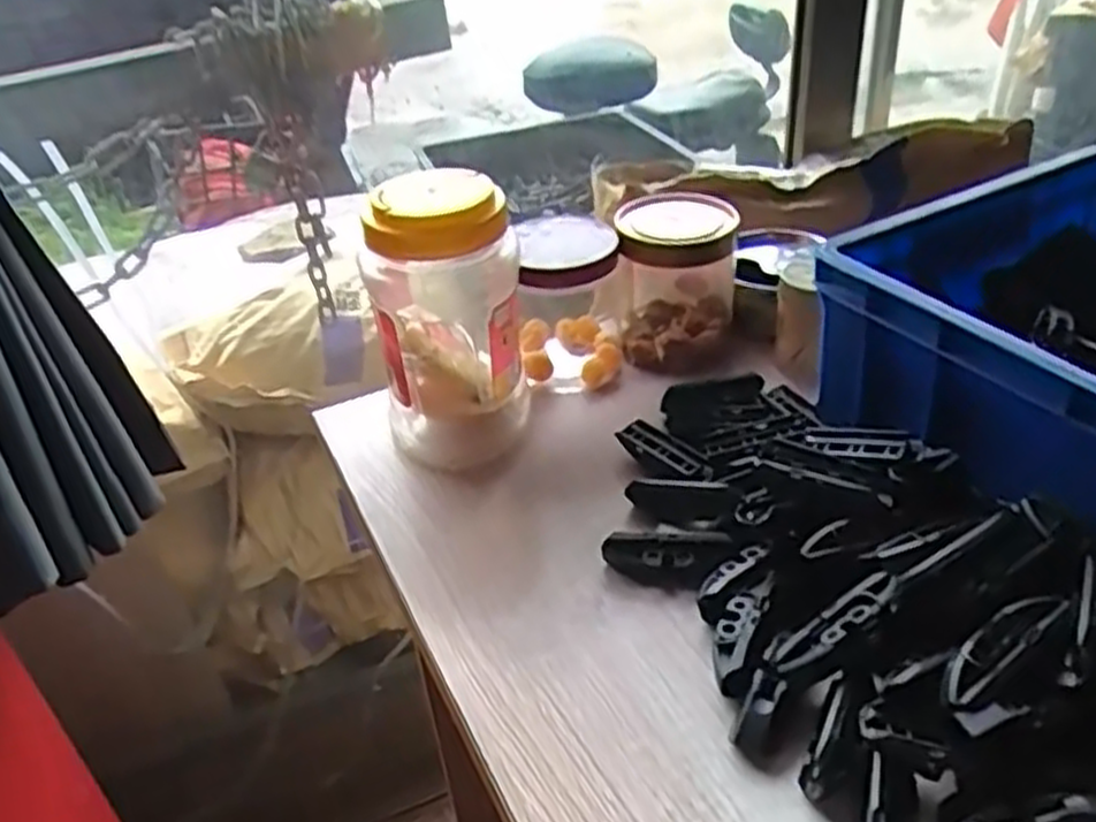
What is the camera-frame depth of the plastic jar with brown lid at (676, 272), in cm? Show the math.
Edges: (675, 192), (675, 373)
Real size across the line of sight ≈ 13.2 cm
Size in the image = 373 - 192 = 181 px
Focal length ≈ 890 px
Depth = focal length × real size / size in the image = 890 × 13.2 / 181 = 64.9 cm
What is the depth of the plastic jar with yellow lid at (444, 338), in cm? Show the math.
Edges: (421, 170), (480, 465)
Real size across the line of sight ≈ 19.3 cm
Size in the image = √((480 - 421)² + (465 - 170)²) = 301 px
Depth = focal length × real size / size in the image = 890 × 19.3 / 301 = 57.1 cm
